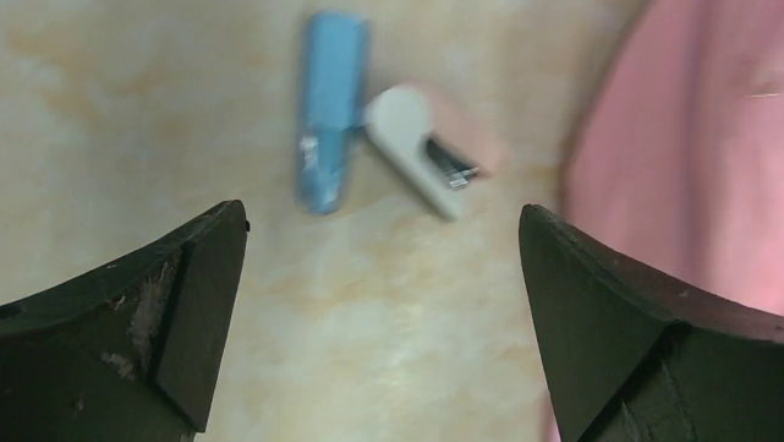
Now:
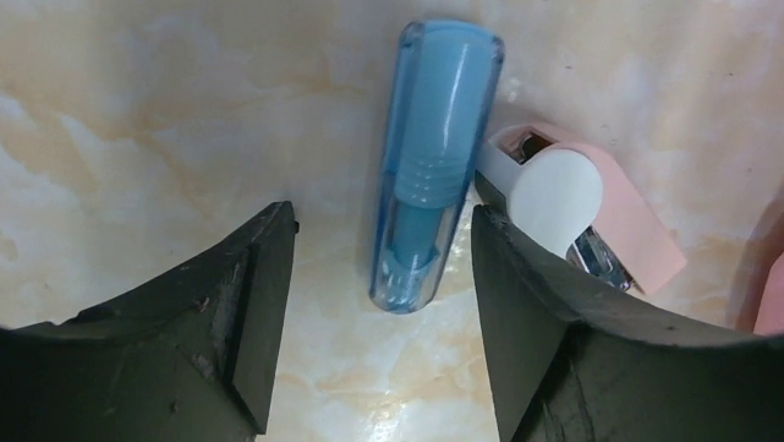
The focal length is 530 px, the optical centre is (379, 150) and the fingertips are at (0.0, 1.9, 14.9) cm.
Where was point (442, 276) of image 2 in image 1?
[348, 186]
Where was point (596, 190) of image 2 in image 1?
[426, 106]
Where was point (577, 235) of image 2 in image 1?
[421, 138]
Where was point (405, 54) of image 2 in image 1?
[310, 39]
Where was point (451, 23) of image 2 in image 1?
[337, 15]
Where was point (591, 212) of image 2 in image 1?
[426, 113]
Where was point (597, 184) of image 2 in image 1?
[426, 103]
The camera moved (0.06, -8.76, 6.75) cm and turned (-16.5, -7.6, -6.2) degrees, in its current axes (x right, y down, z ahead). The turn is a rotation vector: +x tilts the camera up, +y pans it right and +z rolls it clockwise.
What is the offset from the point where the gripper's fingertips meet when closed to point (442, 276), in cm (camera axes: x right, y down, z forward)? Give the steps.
Match in image 1: (348, 186)
Lens distortion: small
Without the rotation = (348, 186) rotated by (16.5, 7.6, 6.2) degrees = (424, 32)
Parallax in y = 32 − 276 = -244 px
Pixels from centre = 32 − 150 = -118 px
Depth = (focal length × move down − pixels from centre × move ahead) ÷ parallax = (530 × (-8.76) − (-118) × 6.75) ÷ (-244) = (-4642.8 − (-796.5)) ÷ (-244) = -3846.3 ÷ (-244) = 15.8 cm
Right of the camera = (x − centre x) × depth ÷ focal length = (442 − 379) × 15.8 ÷ 530 = 1.9 cm
Down from the camera = (y − centre y) × depth ÷ focal length = (276 − 150) × 15.8 ÷ 530 = 3.8 cm
Offset = (right, down, depth) − fingertips = (1.9, 3.8, 15.8) − (0.0, 1.9, 14.9) = (1.9, 1.9, 0.9) cm
If I closed now, would that point be between the fingertips? maybe
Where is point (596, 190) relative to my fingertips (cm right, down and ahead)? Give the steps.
Match in image 1: (426, 106)
Lens distortion: small
Without the rotation = (426, 106) rotated by (16.5, 7.6, 6.2) degrees = (518, -49)
Parallax in y = -49 − 190 = -239 px
Pixels from centre = -49 − 150 = -199 px
Depth = (focal length × move down − pixels from centre × move ahead) ÷ parallax = (530 × (-8.76) − (-199) × 6.75) ÷ (-239) = (-4642.8 − (-1343.25)) ÷ (-239) = -3299.55 ÷ (-239) = 13.8 cm
Right of the camera = (x − centre x) × depth ÷ focal length = (596 − 379) × 13.8 ÷ 530 = 5.7 cm
Down from the camera = (y − centre y) × depth ÷ focal length = (190 − 150) × 13.8 ÷ 530 = 1.0 cm
Offset = (right, down, depth) − fingertips = (5.7, 1.0, 13.8) − (0.0, 1.9, 14.9) = (5.7, -0.9, -1.1) cm
If I closed now, would that point be between the fingertips? no
